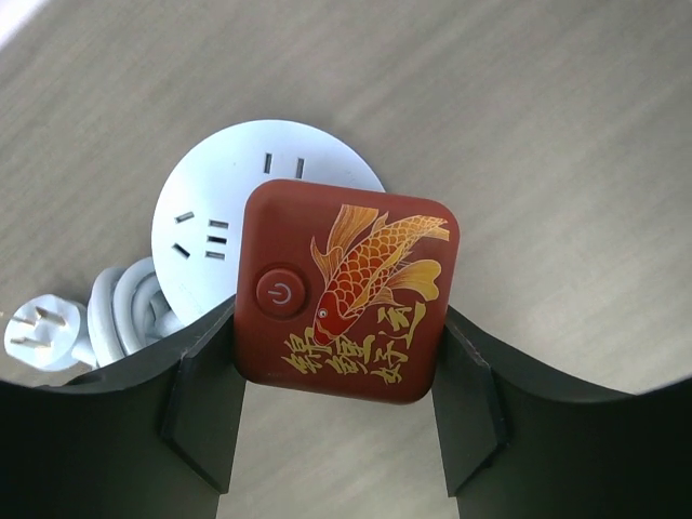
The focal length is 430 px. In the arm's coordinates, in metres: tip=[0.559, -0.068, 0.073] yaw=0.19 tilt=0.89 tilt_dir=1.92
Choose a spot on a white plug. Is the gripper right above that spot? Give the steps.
White plug: at (47, 335)
Where the gripper would land: (339, 310)
Offset right in the picture ≈ -0.155 m
Offset up in the picture ≈ -0.020 m
Picture right, in the arm's axes = (cos(yaw), sin(yaw)) = (cos(0.19), sin(0.19)) = (0.982, 0.189)
Picture up, in the arm's axes = (-sin(yaw), cos(yaw)) = (-0.189, 0.982)
Move = offset right * picture right + offset up * picture up = -0.155 * (0.982, 0.189) + (-0.020) * (-0.189, 0.982) = (-0.148, -0.049) m
Goal = tip + move = (0.559, -0.068) + (-0.148, -0.049) = (0.411, -0.117) m
Length of the move = sqrt((-0.148)^2 + (-0.049)^2) = 0.156 m
Lined up (within 0.02 m)? 0.156 >= 0.02, so no
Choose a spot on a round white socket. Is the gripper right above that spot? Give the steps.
Round white socket: at (205, 194)
Where the gripper would land: (339, 310)
Offset right in the picture ≈ -0.061 m
Offset up in the picture ≈ 0.045 m
Picture right, in the arm's axes = (cos(yaw), sin(yaw)) = (cos(0.19), sin(0.19)) = (0.982, 0.189)
Picture up, in the arm's axes = (-sin(yaw), cos(yaw)) = (-0.189, 0.982)
Move = offset right * picture right + offset up * picture up = -0.061 * (0.982, 0.189) + 0.045 * (-0.189, 0.982) = (-0.068, 0.033) m
Goal = tip + move = (0.559, -0.068) + (-0.068, 0.033) = (0.491, -0.035) m
Length of the move = sqrt((-0.068)^2 + 0.033^2) = 0.076 m
Lined up (within 0.02 m)? 0.076 >= 0.02, so no
